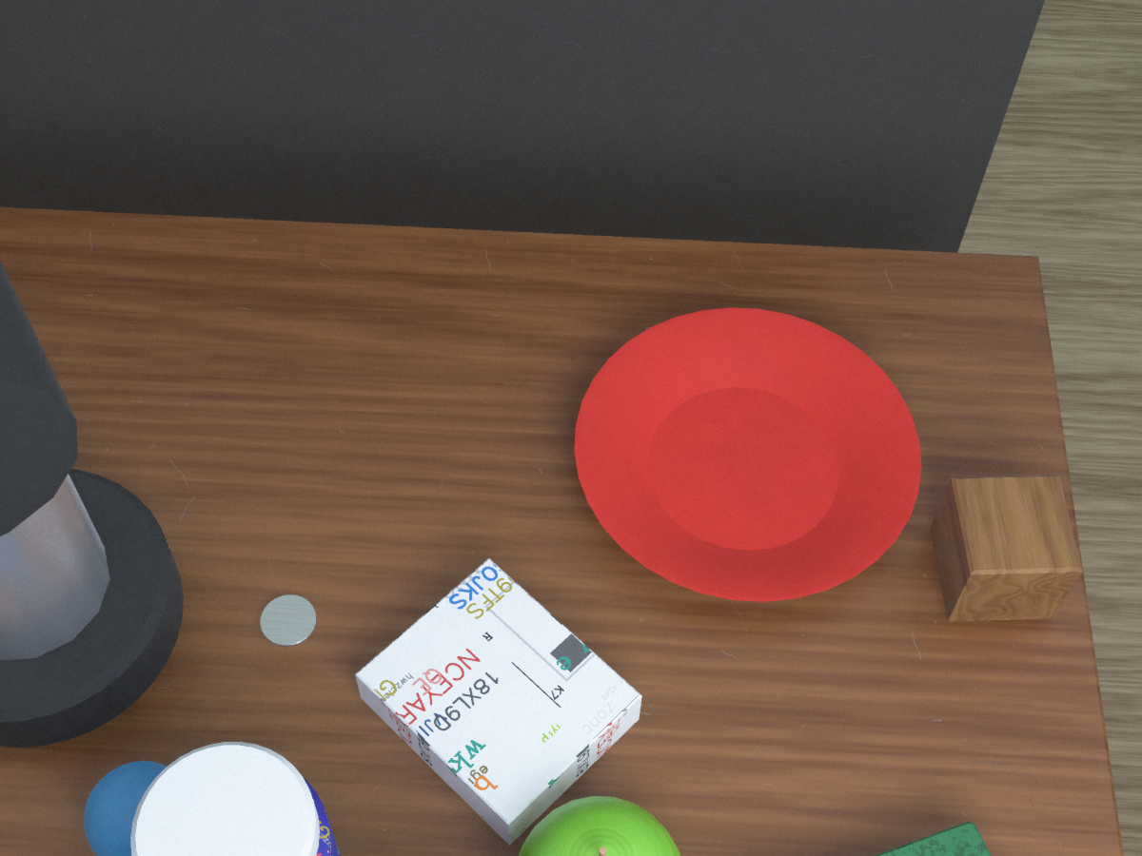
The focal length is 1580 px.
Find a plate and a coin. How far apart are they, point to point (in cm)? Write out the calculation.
Plate: at (747, 455), depth ≈ 73.4 cm
Coin: at (288, 620), depth ≈ 68.7 cm
Offset in the image plane ≈ 21.7 cm
Depth offset = 73.4 - 68.7 = 4.7 cm
Distance = sqrt(offset in the image plane^2 + depth offset^2) = sqrt(21.7^2 + 4.7^2) = 22.2 cm
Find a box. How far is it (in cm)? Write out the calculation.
Position in the image: (499, 699)
Opposite edges: (422, 617), (580, 775)
Apparent size = sqrt((580 - 422)^2 + (775 - 617)^2) = 223 px
True size ≈ 9.3 cm
Depth = focal length * true size / apparent size = 1580 * 9.3 / 223 = 65.9 cm
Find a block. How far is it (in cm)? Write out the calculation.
Position in the image: (1004, 548)
Opposite edges: (1003, 477), (1007, 619)
Apparent size = sqrt((1007 - 1003)^2 + (619 - 477)^2) = 142 px
True size ≈ 6.3 cm
Depth = focal length * true size / apparent size = 1580 * 6.3 / 142 = 70.1 cm
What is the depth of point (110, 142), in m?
0.989
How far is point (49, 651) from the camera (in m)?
0.641
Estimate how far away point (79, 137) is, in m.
0.987
